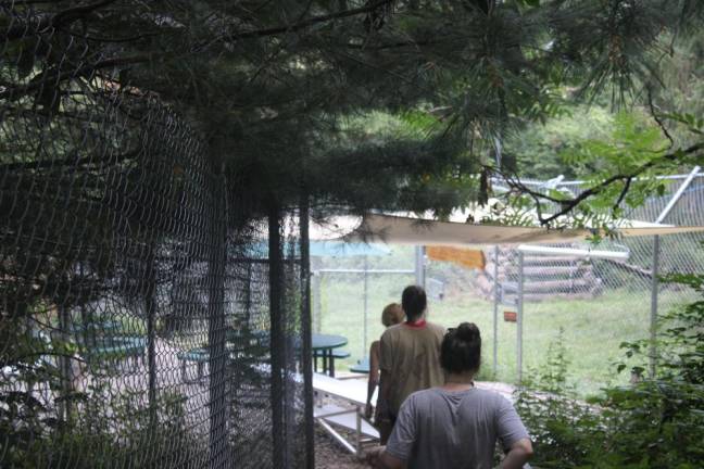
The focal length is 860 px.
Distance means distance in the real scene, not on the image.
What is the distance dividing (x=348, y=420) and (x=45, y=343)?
27.6ft

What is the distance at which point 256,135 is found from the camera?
381 cm

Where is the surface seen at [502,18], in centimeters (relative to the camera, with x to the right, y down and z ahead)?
(57, -82, 328)

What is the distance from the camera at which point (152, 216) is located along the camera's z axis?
233 centimetres

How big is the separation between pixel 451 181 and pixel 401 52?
8.36 feet

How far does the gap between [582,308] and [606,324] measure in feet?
4.10

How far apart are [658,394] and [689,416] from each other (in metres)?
0.22

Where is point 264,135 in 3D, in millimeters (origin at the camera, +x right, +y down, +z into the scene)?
(-397, -452, 3928)

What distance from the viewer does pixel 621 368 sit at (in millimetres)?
4312

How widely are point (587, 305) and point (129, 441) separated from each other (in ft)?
49.9

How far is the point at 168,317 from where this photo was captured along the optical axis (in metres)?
2.46

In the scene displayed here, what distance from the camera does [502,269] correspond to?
2109cm

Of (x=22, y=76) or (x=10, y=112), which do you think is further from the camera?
(x=22, y=76)

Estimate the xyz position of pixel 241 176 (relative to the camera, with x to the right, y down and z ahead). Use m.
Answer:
(-0.53, -0.28, 4.16)

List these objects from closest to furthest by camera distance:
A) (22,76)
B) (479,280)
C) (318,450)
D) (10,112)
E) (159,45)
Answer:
(10,112), (22,76), (159,45), (318,450), (479,280)

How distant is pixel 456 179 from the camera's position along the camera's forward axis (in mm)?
6258

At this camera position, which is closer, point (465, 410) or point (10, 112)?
point (10, 112)

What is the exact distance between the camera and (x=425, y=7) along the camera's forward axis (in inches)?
149

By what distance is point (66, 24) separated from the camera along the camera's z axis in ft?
7.98

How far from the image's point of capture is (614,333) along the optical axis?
15.2 m

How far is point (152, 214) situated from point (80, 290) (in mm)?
558

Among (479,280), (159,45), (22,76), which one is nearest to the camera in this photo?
(22,76)

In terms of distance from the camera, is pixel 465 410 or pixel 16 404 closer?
pixel 16 404
